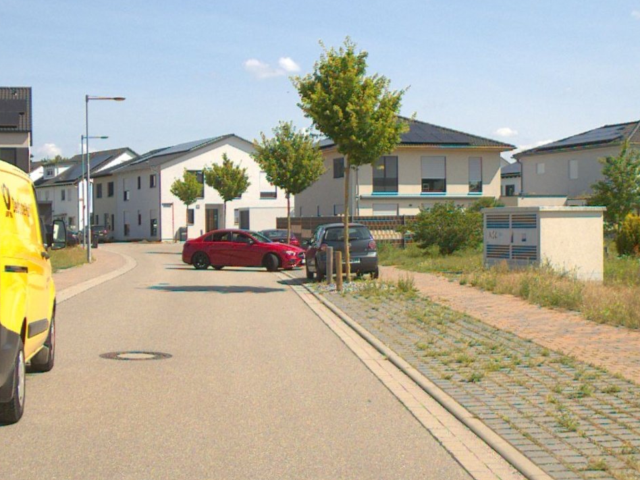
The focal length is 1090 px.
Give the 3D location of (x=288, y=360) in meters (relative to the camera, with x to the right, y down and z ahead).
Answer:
(-0.36, 1.32, 12.54)

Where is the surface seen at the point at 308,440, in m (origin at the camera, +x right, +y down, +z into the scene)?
(-0.08, 1.38, 7.90)

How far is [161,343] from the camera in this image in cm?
1416

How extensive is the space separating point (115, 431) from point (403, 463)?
7.59 ft

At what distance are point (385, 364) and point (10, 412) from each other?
16.9 ft

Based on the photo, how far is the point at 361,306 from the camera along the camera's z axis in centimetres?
2005

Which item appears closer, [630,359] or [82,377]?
[82,377]

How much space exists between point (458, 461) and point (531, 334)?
24.4ft

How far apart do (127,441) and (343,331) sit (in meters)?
8.34

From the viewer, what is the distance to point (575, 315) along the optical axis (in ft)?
54.6

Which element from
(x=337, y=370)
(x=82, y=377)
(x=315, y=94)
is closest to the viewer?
(x=82, y=377)

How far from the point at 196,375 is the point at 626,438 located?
15.4 ft

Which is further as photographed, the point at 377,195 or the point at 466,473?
the point at 377,195

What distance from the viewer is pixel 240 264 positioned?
38.7 meters

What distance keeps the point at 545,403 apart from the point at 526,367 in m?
2.10

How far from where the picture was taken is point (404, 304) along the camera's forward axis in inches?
803

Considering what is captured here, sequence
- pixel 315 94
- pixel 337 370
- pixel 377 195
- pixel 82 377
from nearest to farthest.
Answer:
pixel 82 377
pixel 337 370
pixel 315 94
pixel 377 195

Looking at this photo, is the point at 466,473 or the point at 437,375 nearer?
the point at 466,473

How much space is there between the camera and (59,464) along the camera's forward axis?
7027 mm

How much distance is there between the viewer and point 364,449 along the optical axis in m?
7.59

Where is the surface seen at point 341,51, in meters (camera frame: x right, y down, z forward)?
(0.48, -4.10, 24.92)

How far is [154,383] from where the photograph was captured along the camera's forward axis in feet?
34.6

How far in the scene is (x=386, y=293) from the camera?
2256cm
